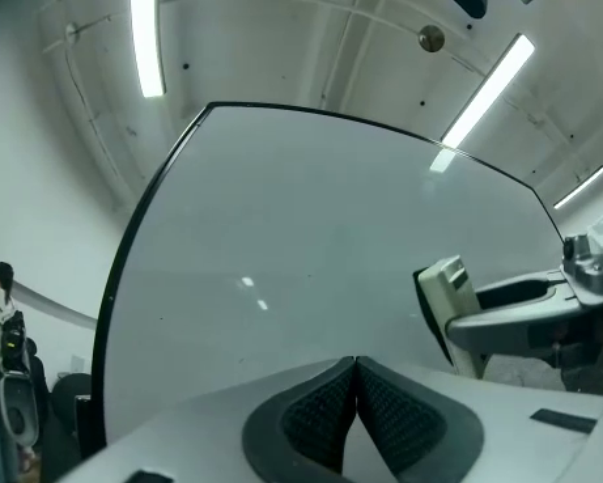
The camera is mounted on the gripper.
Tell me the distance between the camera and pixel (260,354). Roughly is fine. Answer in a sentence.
The estimated depth of pixel (260,354) from the camera is 18 cm.
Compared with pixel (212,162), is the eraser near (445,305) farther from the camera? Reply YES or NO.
NO
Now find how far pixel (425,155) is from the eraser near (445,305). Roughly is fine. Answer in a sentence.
The straight-line distance between the eraser near (445,305) and pixel (425,155) is 46 cm.
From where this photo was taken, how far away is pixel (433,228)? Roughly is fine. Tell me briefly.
The camera's distance to pixel (433,228) comes out to 29 cm.
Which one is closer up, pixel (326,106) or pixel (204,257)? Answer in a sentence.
Comparing pixel (326,106) and pixel (204,257), the smaller distance from the camera belongs to pixel (204,257).
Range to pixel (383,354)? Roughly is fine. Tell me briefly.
Pixel (383,354) is at a depth of 18 cm.
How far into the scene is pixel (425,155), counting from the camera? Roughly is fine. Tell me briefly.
Pixel (425,155) is at a depth of 42 cm.
